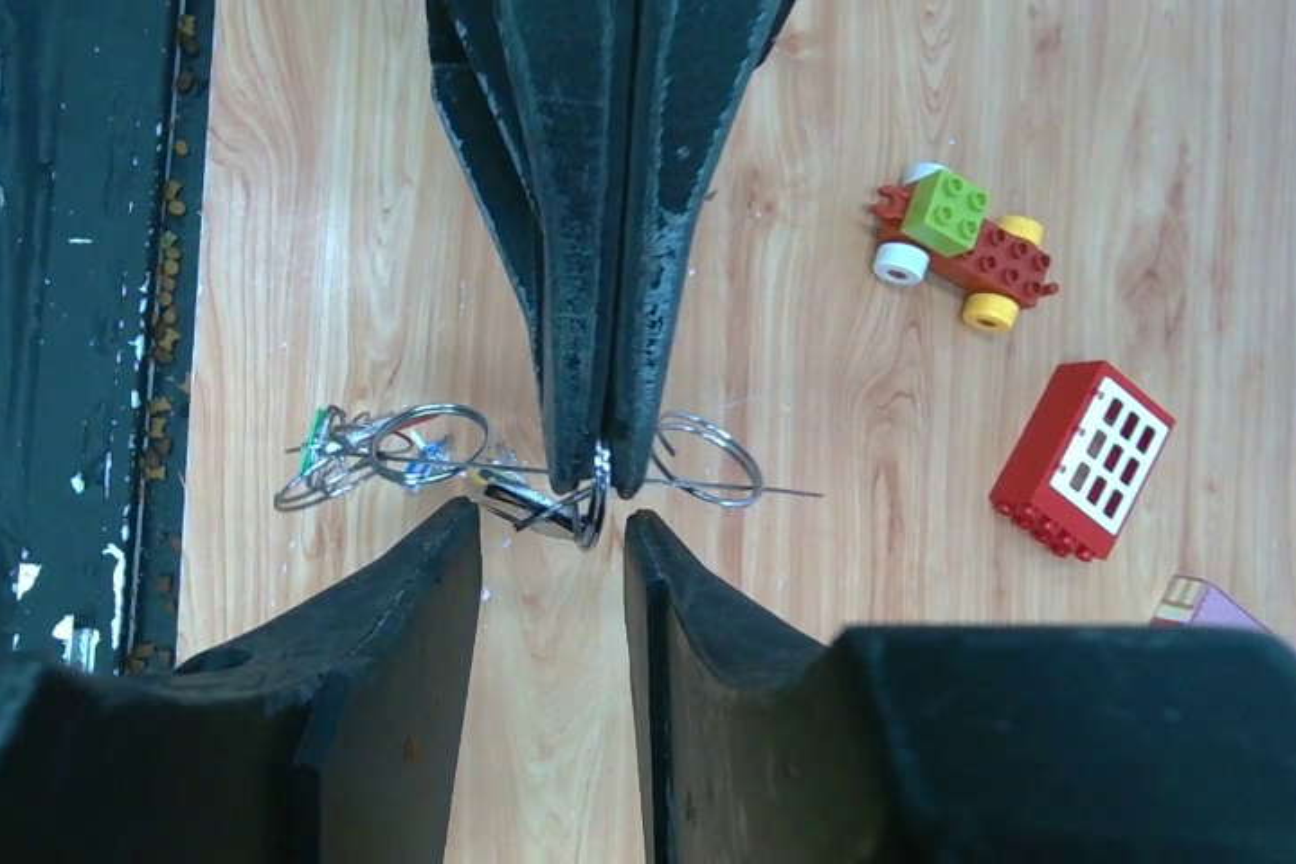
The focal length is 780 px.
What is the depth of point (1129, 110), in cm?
48.0
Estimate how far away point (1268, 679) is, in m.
0.03
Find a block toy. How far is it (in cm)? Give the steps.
Location: (1095, 432)
Edge pixels: (1039, 541), (1126, 378)
Size in pixels = √((1126 - 1039)² + (541 - 378)²) = 185 px
Actual size ≈ 10.5 cm
Depth = focal length × actual size / size in pixels = 780 × 10.5 / 185 = 44.3 cm
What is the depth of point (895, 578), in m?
0.43
